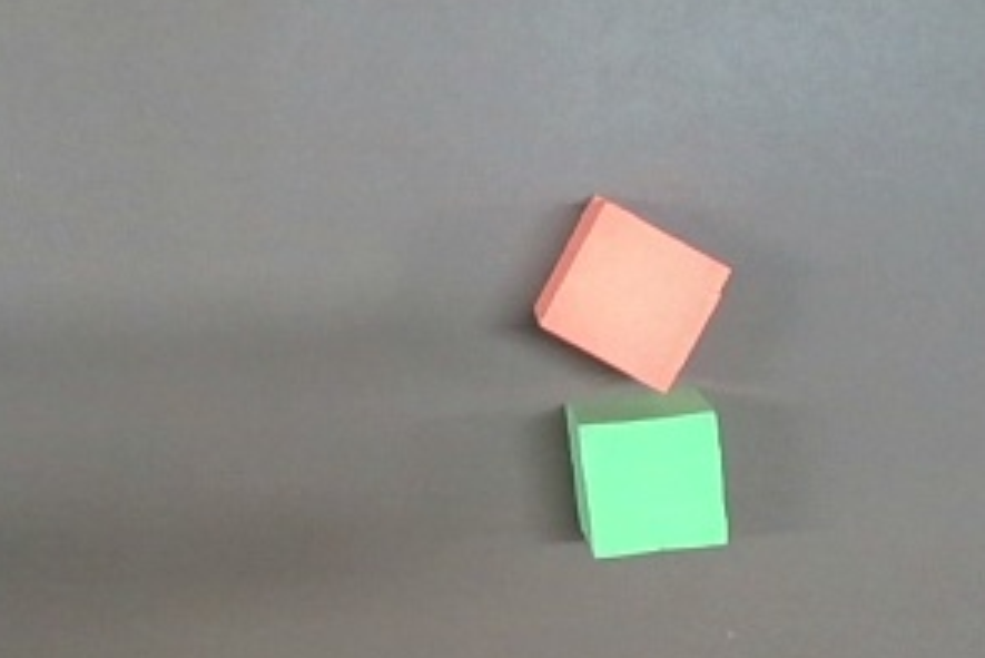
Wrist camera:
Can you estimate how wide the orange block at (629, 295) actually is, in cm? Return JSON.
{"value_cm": 7}

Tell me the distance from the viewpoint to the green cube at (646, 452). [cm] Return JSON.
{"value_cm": 55}

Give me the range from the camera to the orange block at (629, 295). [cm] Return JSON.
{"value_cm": 53}

